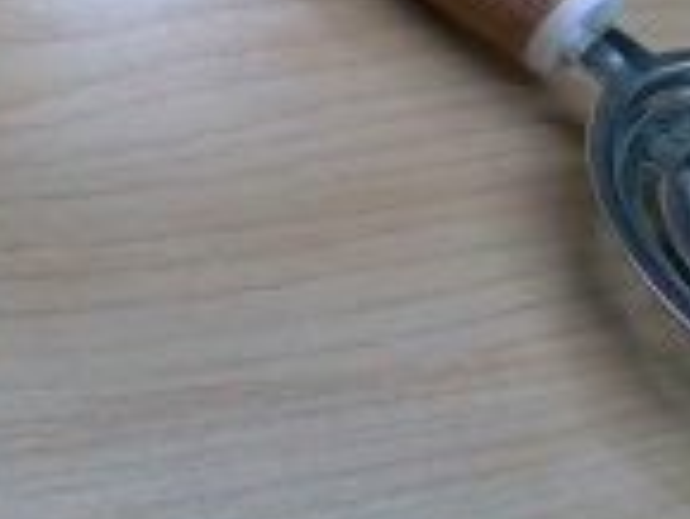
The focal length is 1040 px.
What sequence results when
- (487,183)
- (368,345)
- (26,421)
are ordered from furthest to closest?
(487,183) → (368,345) → (26,421)

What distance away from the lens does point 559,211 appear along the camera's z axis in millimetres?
166

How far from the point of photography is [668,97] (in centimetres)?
17.1

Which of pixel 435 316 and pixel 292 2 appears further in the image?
pixel 292 2

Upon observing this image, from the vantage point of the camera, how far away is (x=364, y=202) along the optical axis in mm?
154

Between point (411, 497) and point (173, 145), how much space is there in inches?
2.36

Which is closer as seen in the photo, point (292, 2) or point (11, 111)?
point (11, 111)

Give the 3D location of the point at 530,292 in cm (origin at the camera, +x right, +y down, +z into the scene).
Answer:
(2.6, 0.5, 15.4)

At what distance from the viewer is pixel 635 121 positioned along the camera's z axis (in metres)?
0.165

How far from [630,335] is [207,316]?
6.2 cm

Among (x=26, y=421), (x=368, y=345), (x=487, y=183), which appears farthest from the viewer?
(x=487, y=183)

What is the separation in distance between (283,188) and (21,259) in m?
0.040

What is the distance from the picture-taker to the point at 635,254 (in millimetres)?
146

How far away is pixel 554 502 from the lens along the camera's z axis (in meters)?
0.133

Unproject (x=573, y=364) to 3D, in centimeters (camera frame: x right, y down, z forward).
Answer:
(3.0, 1.4, 14.8)

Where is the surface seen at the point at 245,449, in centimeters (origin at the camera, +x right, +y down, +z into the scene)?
(-1.2, 2.3, 12.4)

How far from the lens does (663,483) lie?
0.141 m

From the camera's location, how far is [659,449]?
144 millimetres

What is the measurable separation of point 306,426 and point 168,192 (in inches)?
1.53

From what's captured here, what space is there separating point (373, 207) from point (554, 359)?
33 millimetres

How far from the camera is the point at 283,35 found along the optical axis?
0.171 metres
